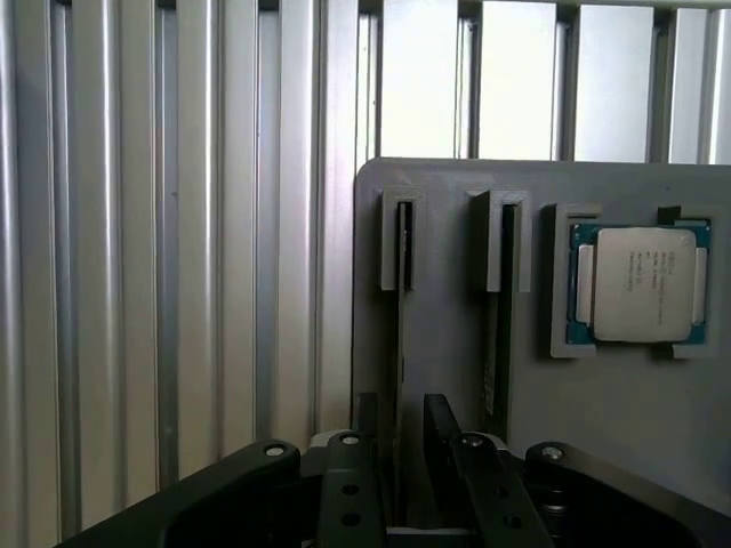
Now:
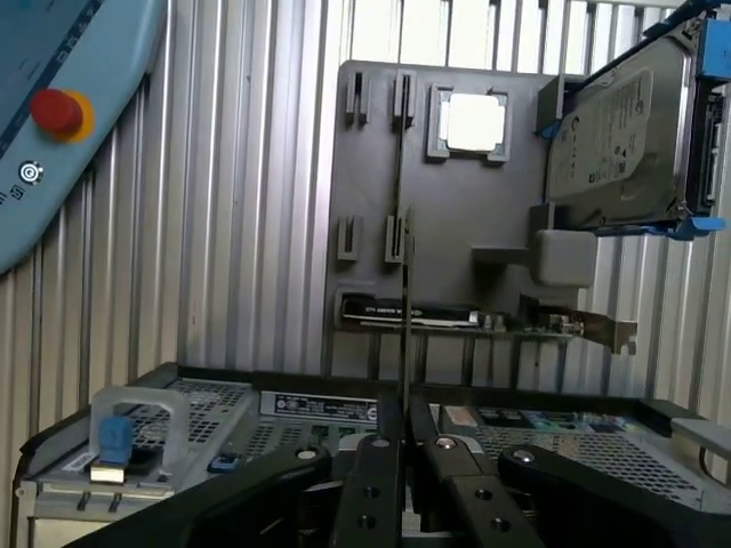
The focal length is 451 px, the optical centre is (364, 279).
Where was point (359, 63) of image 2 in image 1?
[397, 166]
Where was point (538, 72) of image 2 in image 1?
out of view
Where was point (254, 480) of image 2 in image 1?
on the gripper
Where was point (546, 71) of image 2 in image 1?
out of view
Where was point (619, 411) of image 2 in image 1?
out of view
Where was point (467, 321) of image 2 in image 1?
out of view
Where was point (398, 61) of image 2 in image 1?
[471, 150]
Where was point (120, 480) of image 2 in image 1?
out of view
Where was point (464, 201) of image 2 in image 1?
[617, 429]
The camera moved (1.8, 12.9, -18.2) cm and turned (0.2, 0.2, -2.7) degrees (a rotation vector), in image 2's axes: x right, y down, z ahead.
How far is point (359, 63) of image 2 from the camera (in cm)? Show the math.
In image 1: (397, 166)
Lens distortion: small
With the camera's turn undone = (397, 166) rotated by (-0.2, -0.2, 2.7) degrees = (401, 169)
Parallax in y = 169 - 63 = 106 px
Pixels from centre = 169 - 279 = -110 px
Depth = (focal length × move down - pixels from centre × move ahead) / parallax = (451 × 12.9 - (-110) × (-18.2)) / 106 = (5817.9 - 2002) / 106 = 3815.9 / 106 = 36.0 cm
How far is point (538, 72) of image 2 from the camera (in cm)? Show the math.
In image 1: out of view, so can't triangulate
Depth by eye ≈ 36.6 cm
